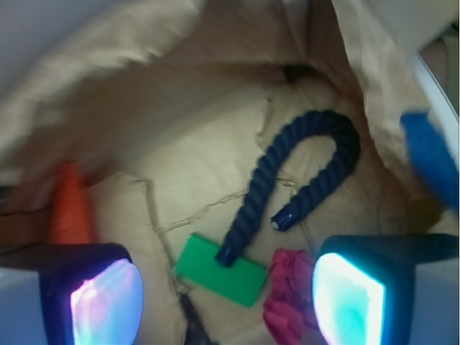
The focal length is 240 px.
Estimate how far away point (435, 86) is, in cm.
20.0
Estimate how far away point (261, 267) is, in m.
0.170
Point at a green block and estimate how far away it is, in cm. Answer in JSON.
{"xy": [222, 272], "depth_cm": 16.6}
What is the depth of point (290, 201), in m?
0.169
